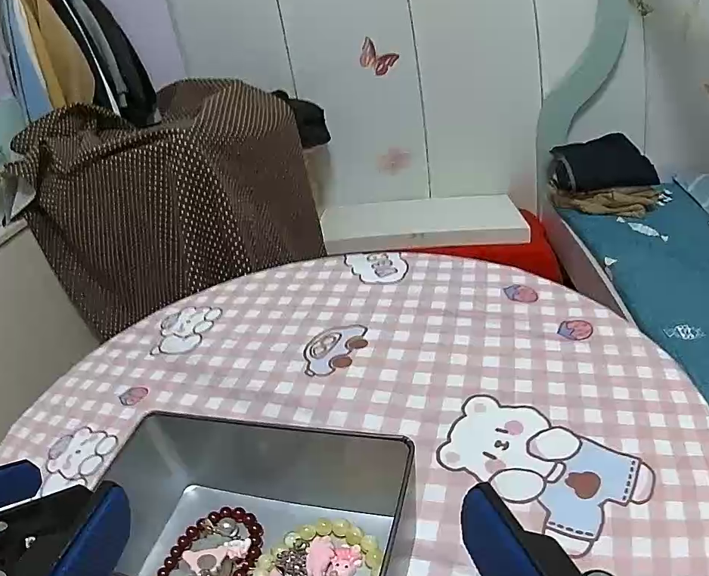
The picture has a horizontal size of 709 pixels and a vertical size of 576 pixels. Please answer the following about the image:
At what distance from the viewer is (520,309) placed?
0.382 m

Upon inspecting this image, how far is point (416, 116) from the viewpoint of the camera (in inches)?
56.47

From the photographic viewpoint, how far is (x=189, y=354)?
0.390 m

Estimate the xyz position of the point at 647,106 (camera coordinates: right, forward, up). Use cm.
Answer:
(100.6, 127.9, 65.4)

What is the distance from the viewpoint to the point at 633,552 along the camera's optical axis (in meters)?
0.181

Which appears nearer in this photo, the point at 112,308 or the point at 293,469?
the point at 293,469

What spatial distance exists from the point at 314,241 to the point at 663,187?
1.233 m

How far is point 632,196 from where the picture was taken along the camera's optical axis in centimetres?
118.1

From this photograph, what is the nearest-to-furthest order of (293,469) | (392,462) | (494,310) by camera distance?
(392,462), (293,469), (494,310)

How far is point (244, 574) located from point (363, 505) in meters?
0.072

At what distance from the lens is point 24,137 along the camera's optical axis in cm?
85.7

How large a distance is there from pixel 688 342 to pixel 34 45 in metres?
1.582

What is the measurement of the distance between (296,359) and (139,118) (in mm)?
1233

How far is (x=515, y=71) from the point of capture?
131.5cm

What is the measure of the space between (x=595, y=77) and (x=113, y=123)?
4.722 feet

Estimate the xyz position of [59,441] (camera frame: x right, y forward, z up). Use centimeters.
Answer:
(-23.6, 30.5, -11.8)

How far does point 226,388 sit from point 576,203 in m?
1.201

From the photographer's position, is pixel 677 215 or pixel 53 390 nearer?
pixel 53 390

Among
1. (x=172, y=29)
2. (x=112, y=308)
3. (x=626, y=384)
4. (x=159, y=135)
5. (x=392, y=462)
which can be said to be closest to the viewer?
(x=392, y=462)

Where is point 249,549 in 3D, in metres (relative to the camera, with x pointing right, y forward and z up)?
(-0.052, 0.211, -0.135)

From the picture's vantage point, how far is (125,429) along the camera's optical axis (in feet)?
1.023

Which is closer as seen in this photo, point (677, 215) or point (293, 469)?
point (293, 469)

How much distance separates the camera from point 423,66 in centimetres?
134.7
